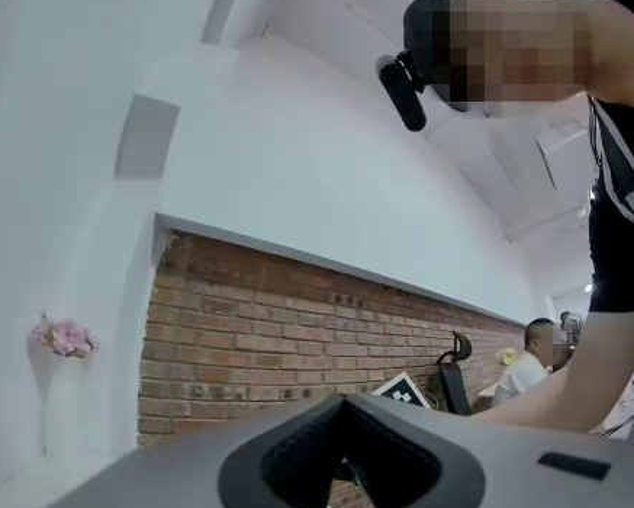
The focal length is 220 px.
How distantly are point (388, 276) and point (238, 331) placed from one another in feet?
2.191

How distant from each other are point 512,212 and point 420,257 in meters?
2.895

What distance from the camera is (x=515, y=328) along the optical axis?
208.3 cm

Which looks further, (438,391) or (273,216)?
(438,391)

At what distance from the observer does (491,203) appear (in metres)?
2.588

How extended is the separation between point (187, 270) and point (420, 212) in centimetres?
130.7

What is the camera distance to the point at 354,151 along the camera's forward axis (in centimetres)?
118.7

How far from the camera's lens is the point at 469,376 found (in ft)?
4.011

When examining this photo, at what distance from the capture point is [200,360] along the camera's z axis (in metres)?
0.607

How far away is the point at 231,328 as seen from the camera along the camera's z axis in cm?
69.1

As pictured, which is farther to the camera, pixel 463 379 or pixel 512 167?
pixel 512 167

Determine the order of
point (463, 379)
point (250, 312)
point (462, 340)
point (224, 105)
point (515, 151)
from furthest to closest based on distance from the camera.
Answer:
point (515, 151) → point (463, 379) → point (462, 340) → point (224, 105) → point (250, 312)

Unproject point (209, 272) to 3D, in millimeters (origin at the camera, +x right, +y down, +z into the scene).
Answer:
(-374, 54, 734)

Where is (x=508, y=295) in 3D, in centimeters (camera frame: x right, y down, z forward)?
(220.7, 39.7, 194.5)

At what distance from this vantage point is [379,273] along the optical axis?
0.936 metres

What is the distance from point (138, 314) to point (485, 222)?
3.085 meters

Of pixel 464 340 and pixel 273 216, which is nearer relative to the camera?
pixel 273 216

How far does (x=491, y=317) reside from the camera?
171.9cm

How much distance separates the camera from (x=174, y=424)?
486mm

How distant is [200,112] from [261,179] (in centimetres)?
38.3

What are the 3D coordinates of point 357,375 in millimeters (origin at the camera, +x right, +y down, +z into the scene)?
(169, 519, 831)

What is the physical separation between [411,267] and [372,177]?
537 mm

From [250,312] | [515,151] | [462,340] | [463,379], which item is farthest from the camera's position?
[515,151]
